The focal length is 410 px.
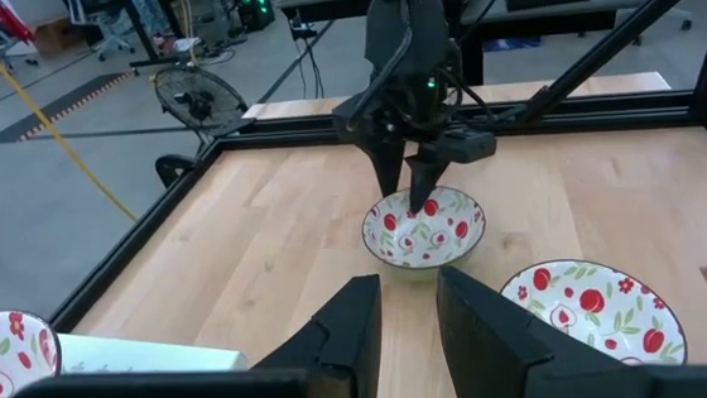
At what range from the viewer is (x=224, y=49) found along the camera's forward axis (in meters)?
4.445

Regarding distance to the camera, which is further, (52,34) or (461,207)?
(52,34)

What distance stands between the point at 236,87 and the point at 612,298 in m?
3.509

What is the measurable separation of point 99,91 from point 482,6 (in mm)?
4545

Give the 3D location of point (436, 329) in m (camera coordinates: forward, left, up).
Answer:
(0.368, -0.076, -0.119)

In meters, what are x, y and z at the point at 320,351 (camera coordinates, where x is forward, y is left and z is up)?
(0.063, 0.005, -0.024)

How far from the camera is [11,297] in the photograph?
195.7cm

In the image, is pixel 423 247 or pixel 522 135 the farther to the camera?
pixel 522 135

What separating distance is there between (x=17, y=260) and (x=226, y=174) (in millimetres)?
2223

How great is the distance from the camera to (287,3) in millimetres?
1004

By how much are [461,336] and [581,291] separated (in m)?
0.300

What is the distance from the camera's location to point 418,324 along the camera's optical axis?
0.377m

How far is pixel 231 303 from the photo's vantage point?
443mm

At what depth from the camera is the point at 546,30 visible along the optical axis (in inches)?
32.99

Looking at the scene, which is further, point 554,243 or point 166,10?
point 166,10

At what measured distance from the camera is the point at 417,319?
0.381 meters

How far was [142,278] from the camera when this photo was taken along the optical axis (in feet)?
1.660

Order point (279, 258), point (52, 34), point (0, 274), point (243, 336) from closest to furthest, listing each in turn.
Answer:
1. point (243, 336)
2. point (279, 258)
3. point (0, 274)
4. point (52, 34)

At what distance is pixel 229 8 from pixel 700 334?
17.029 ft

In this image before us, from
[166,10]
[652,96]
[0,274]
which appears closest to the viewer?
[652,96]

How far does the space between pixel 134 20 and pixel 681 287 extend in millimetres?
4909

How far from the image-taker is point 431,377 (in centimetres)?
33.4

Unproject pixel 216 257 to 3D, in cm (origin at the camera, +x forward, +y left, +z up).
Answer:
(50.9, 16.9, -7.2)
